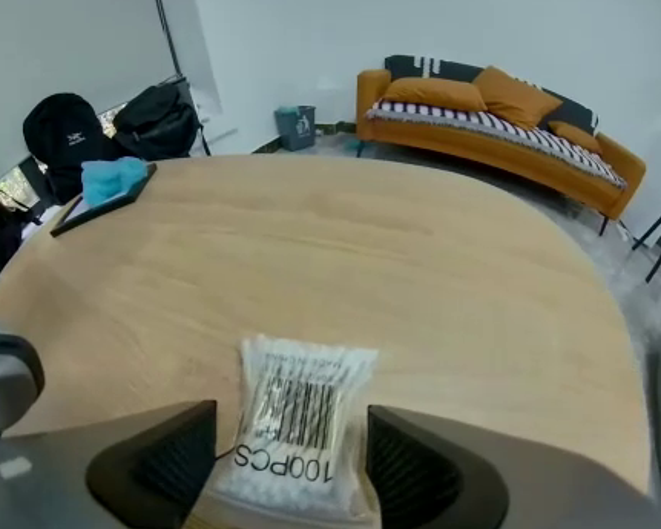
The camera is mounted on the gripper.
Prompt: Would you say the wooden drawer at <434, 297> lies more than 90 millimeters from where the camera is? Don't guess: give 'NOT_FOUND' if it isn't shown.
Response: NOT_FOUND

Prompt: Where in the image can you see the worktop? Don't guess: give 'NOT_FOUND' if it isn't shown.
Response: <440, 275>

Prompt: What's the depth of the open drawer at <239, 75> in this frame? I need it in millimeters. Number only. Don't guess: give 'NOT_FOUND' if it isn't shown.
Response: NOT_FOUND

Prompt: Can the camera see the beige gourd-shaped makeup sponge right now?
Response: No

